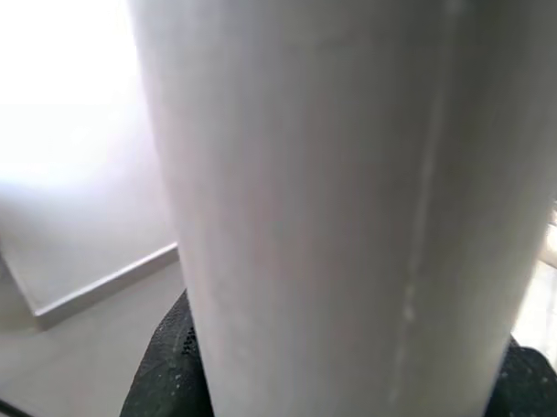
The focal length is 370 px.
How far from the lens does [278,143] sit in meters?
0.05

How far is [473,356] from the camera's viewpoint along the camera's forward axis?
0.06 metres

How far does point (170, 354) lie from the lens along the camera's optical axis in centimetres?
6.6

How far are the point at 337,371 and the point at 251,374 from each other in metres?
0.01

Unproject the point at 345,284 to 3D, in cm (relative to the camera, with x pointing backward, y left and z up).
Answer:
(-5.2, -0.9, -1.1)

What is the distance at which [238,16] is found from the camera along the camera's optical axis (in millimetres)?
42

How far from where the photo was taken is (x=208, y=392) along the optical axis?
0.222 ft

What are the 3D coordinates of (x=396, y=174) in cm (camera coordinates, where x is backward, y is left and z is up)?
(-4.5, -1.4, 0.4)

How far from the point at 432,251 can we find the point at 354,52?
0.091 ft

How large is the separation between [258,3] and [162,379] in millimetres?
59

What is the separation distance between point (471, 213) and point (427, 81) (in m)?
0.02

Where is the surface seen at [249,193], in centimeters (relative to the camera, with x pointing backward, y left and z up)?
(-5.0, 0.4, 0.2)

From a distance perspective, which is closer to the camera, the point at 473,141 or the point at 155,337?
the point at 473,141

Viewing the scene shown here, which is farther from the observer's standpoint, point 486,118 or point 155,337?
point 155,337

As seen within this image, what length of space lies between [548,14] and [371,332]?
4.6 cm

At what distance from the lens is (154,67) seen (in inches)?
2.00

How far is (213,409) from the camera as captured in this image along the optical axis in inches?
2.69

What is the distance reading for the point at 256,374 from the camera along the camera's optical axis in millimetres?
64

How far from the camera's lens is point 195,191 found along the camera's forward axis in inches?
2.15
